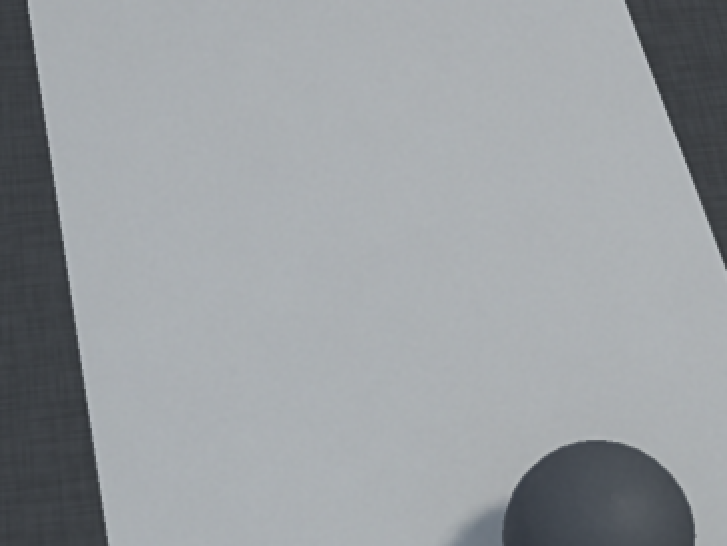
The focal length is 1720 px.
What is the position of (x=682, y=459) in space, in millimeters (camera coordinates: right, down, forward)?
(103, 60, 552)

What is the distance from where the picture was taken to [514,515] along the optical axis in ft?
1.627

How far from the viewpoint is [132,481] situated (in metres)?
0.537

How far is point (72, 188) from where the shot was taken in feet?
1.940

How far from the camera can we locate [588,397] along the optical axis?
0.561 metres

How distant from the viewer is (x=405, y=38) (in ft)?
2.080

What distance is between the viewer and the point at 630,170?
0.609m

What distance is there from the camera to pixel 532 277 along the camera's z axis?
584 millimetres

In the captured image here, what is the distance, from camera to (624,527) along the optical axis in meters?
0.478

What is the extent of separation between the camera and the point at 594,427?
556 millimetres
